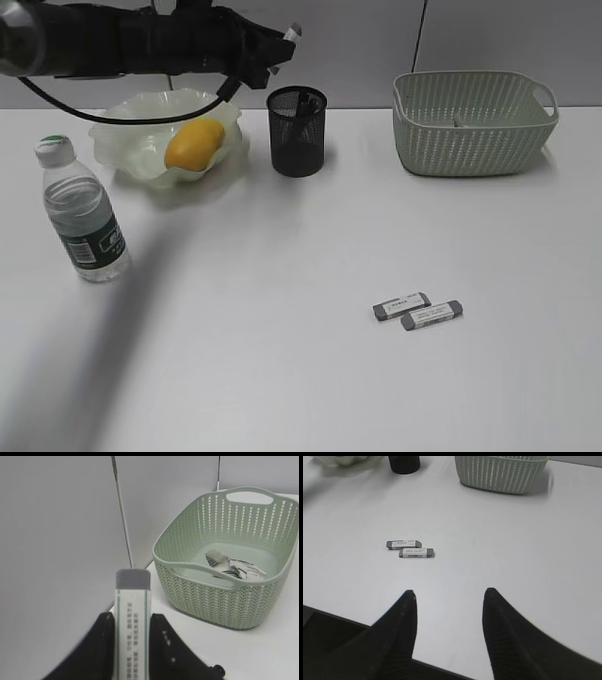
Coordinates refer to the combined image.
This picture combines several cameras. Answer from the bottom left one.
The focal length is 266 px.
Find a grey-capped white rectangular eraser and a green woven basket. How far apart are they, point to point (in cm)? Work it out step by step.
Grey-capped white rectangular eraser: at (132, 631), depth ≈ 10.3 cm
Green woven basket: at (212, 588), depth ≈ 29.5 cm
Gap across the image ≈ 9.3 cm
Depth gap = 29.5 − 10.3 = 19.2 cm
Distance = √(gap across the image² + depth gap²) = √(9.3² + 19.2²) = 21.3 cm
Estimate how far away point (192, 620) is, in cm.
35.3
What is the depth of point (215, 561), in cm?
40.4
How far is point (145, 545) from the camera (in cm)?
45.2
